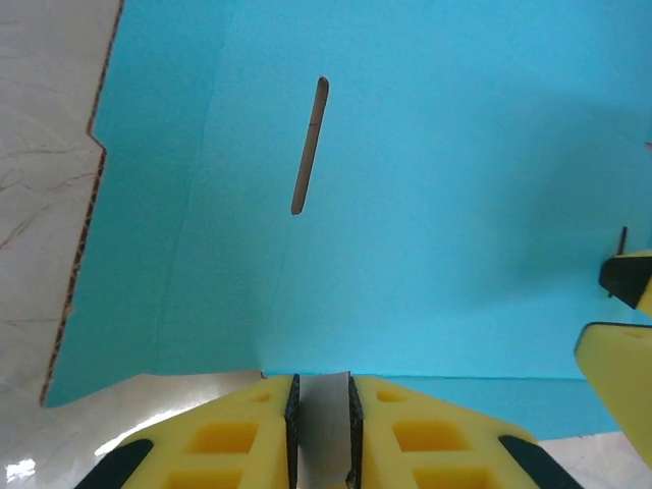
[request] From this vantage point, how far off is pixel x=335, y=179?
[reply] About 4.8 inches.
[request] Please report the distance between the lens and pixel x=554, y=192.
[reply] About 7.1 inches.
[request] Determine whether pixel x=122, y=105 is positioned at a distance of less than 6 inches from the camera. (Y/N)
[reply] Y.
